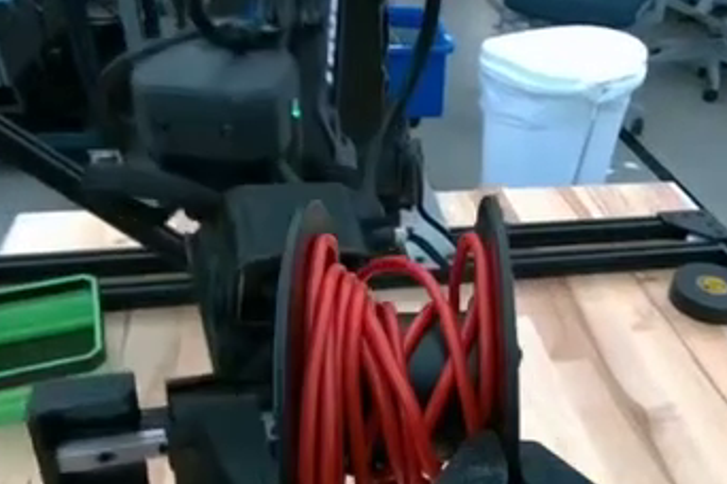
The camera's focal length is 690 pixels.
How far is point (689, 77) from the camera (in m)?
3.52
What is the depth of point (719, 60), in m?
3.41
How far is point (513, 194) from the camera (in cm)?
80.5
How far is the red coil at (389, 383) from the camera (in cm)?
12.0
